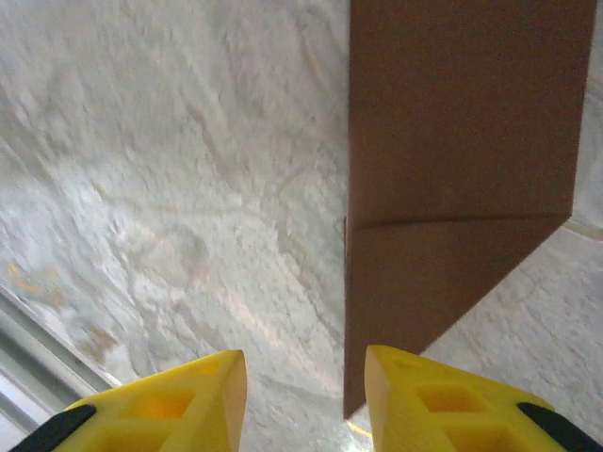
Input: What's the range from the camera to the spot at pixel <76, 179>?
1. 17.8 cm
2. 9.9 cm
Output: 1. 17.8 cm
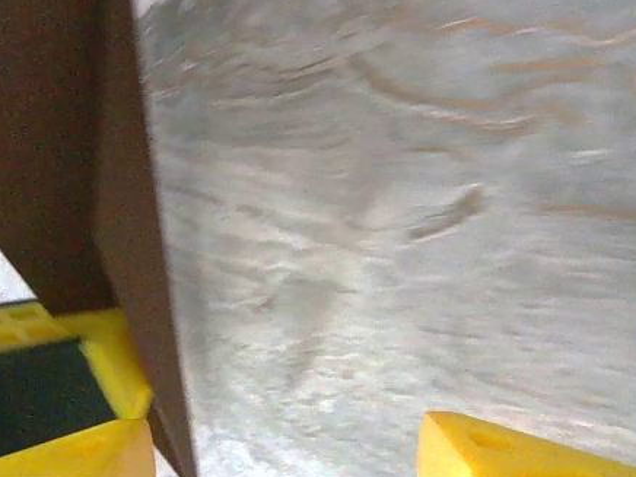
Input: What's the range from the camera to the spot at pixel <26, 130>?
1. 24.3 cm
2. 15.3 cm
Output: 2. 15.3 cm
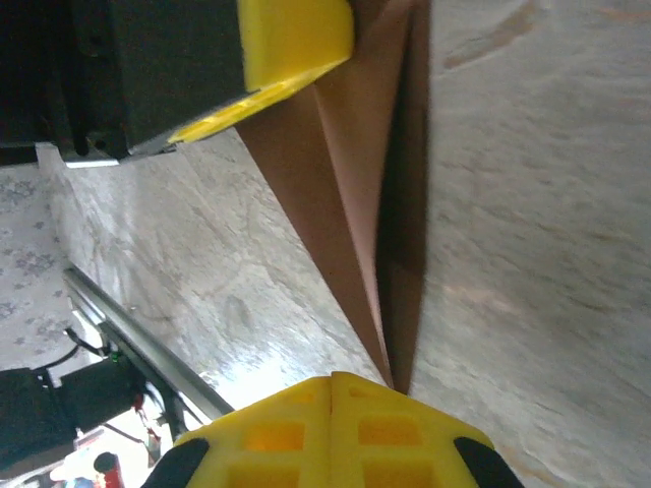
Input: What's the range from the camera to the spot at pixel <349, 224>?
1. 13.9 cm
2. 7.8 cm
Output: 1. 13.9 cm
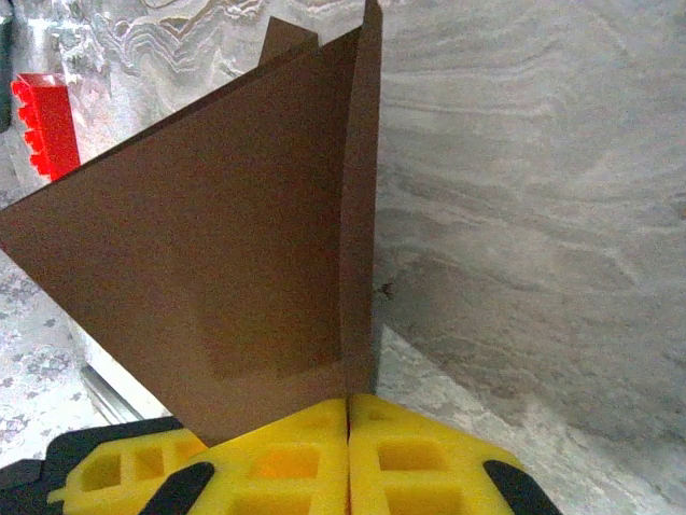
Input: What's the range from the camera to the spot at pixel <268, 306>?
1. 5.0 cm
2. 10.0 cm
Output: 2. 10.0 cm
